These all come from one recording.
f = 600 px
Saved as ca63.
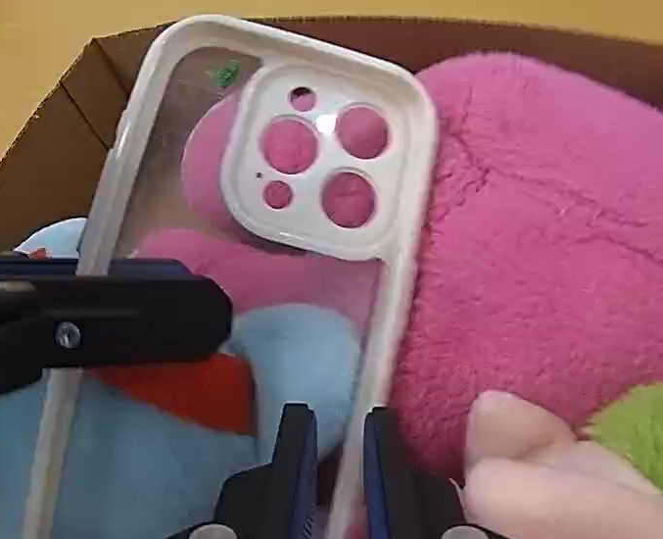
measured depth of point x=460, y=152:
12.8 centimeters
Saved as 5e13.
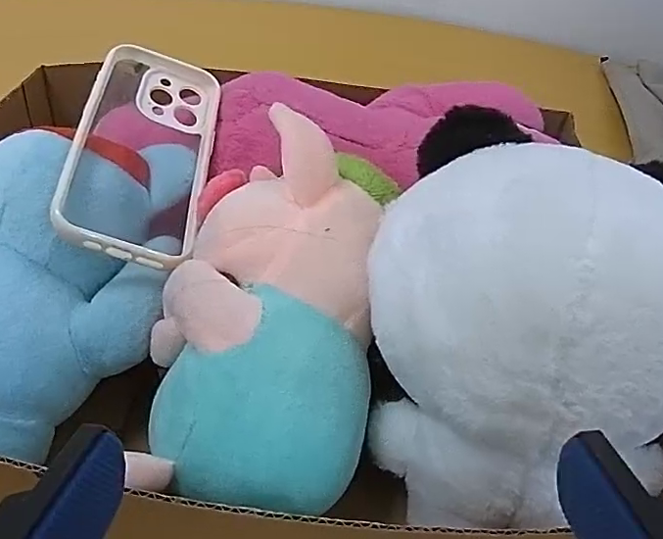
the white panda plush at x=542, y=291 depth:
20.5 centimeters
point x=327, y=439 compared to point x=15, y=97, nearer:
point x=327, y=439
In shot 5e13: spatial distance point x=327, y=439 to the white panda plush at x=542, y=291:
10.4 centimeters
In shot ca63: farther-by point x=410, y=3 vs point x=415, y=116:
23.7 centimeters
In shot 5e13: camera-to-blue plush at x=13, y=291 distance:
26.4 centimeters
